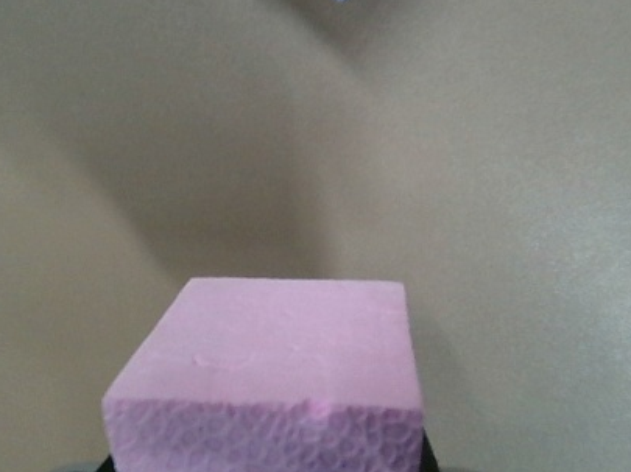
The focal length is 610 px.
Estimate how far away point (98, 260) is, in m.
0.253
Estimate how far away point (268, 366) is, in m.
0.123
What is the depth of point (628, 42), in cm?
20.7
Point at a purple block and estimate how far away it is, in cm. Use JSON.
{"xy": [265, 413], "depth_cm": 11.1}
